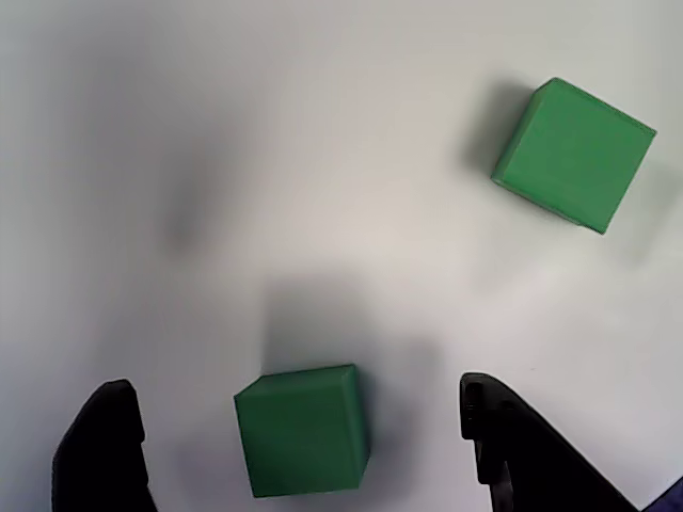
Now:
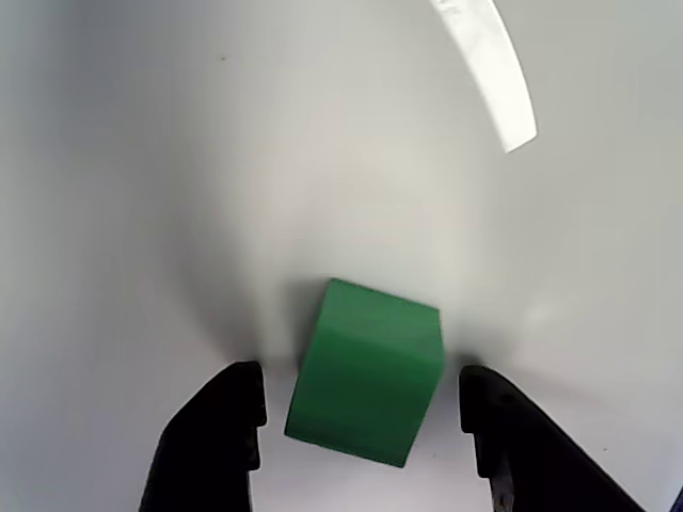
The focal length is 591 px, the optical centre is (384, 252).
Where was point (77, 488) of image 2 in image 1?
[146, 254]
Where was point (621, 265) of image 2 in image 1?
out of view
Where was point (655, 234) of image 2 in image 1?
out of view
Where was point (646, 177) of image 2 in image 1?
out of view
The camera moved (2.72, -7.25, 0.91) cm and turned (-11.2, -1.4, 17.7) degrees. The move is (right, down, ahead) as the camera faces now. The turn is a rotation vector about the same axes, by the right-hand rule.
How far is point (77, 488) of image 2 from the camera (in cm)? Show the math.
In image 1: (146, 254)
Lens distortion: too large to triangulate
Depth by eye ≈ 12.6 cm
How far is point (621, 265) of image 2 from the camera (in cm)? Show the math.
In image 1: out of view, so can't triangulate
Depth by eye ≈ 10.7 cm
